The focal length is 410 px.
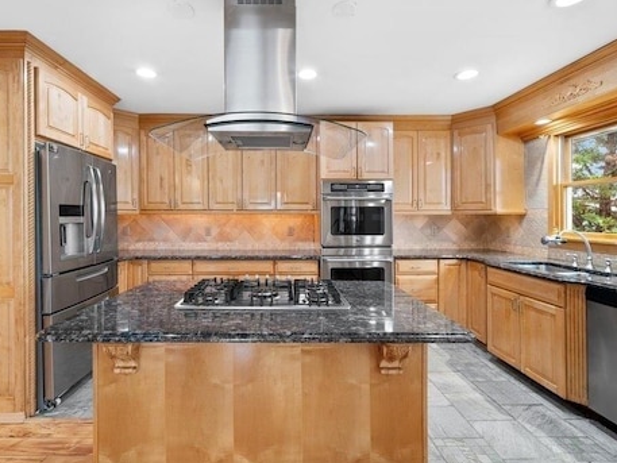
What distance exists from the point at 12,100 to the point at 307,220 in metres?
3.08

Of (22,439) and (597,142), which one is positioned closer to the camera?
(22,439)

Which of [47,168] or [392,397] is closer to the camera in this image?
[392,397]

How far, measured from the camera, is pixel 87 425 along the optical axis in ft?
8.37

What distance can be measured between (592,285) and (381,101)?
7.73 ft

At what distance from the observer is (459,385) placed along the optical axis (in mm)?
3290

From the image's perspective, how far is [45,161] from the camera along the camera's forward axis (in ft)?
8.58

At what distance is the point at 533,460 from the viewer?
2295mm

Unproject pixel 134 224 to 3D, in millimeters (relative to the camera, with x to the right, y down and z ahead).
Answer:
(-2047, -82, 4735)

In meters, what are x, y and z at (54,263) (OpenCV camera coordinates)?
(-1.71, 0.22, 2.70)

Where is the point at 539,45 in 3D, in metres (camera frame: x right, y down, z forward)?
(1.50, -1.22, 2.70)

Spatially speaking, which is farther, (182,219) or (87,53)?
(182,219)

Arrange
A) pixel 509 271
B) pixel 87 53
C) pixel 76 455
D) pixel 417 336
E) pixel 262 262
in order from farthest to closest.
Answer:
pixel 262 262, pixel 509 271, pixel 87 53, pixel 76 455, pixel 417 336

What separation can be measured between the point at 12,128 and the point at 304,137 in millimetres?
1916

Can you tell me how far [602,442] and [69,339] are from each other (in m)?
2.88

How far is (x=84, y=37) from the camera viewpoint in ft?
8.10

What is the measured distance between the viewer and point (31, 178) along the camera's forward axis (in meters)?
2.56

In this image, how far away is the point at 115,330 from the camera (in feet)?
4.74

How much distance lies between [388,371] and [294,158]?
314 centimetres

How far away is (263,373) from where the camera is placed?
1641 millimetres

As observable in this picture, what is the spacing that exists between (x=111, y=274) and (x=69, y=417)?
124 cm

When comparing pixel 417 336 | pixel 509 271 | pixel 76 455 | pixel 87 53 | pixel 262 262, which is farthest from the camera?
pixel 262 262

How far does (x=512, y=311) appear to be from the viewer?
134 inches
